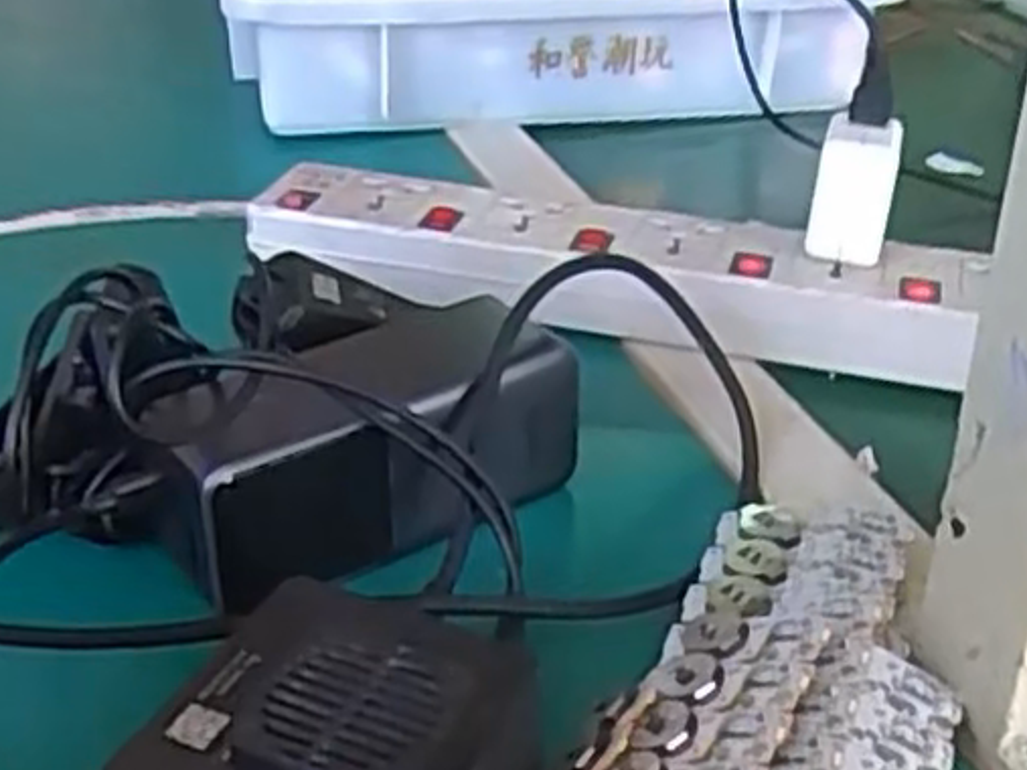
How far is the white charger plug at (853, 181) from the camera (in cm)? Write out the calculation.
Edges: (865, 125), (840, 267)
Actual size: about 5.4 cm
Size in pixels = sqrt((865 - 840)^2 + (267 - 125)^2) = 144 px
Focal length: about 1380 px
Distance = focal length * actual size / size in pixels = 1380 * 5.4 / 144 = 51.8 cm
